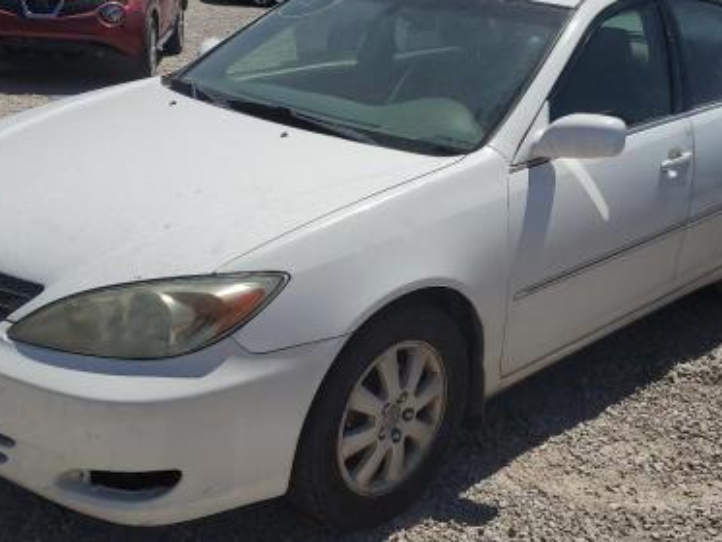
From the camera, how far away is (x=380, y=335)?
272 centimetres

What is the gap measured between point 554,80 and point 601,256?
617mm

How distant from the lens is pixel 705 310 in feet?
16.1

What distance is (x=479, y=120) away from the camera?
10.6ft

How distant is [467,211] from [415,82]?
71cm

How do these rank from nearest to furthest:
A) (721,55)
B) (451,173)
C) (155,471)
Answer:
1. (155,471)
2. (451,173)
3. (721,55)

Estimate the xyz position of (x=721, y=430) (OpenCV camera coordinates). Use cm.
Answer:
(133, 59, 376)

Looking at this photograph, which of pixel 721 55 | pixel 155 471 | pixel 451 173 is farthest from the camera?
pixel 721 55

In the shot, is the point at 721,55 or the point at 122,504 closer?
the point at 122,504

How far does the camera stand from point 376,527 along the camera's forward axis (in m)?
2.99

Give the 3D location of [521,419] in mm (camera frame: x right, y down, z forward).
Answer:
(587, 541, 3711)

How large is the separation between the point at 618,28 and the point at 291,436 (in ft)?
6.69

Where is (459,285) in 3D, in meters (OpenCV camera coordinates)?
(0.28, 0.04, 2.90)

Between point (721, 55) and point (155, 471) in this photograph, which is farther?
point (721, 55)

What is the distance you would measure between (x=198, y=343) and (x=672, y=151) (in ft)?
6.92

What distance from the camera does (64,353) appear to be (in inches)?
96.3

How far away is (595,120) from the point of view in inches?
121

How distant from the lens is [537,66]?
3.34 m

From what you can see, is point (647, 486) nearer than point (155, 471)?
No

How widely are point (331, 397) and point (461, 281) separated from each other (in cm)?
54

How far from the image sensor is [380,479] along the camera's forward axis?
297cm

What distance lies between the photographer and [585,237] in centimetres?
334

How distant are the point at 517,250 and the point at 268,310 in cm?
94
